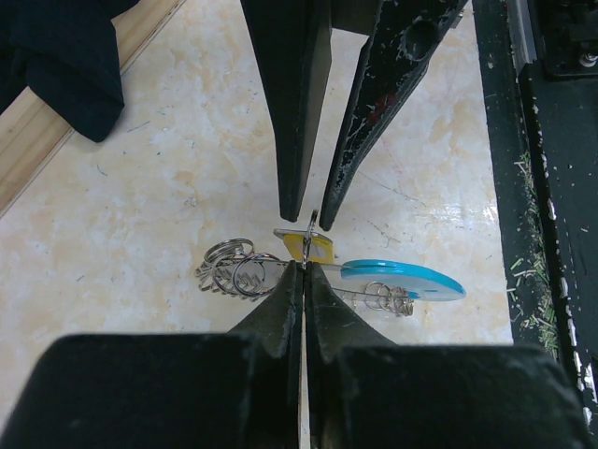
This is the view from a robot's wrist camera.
Operator: In this picture, how far from the camera is point (235, 317)? Report lengths in inches. Format: JSON
Robot: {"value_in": 11.7}
Operator: I want to know how far point (84, 282) is from the camera. Report lengths in inches. Format: JSON
Robot: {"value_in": 12.5}
Operator: How far does point (274, 184) lie from the point of view of this shot? Report lengths in inches. Format: JSON
Robot: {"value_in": 12.9}
Operator: Estimate the distance between the camera and point (300, 270). Report lengths in inches. Format: JSON
Robot: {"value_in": 5.3}
Operator: I'm wondering how far point (300, 270) is from point (274, 184). Report lengths in inches. Format: JSON
Robot: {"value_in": 7.9}
Operator: Report the depth value at point (353, 218). Report lengths in inches. Format: JSON
Robot: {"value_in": 12.3}
Operator: Between point (63, 284) and point (235, 317), what's the distance? Report lengths in inches. Format: JSON
Robot: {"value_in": 6.3}
Operator: Distance of point (63, 284) from the lens? Report lengths in inches. Format: JSON
Robot: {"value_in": 12.6}
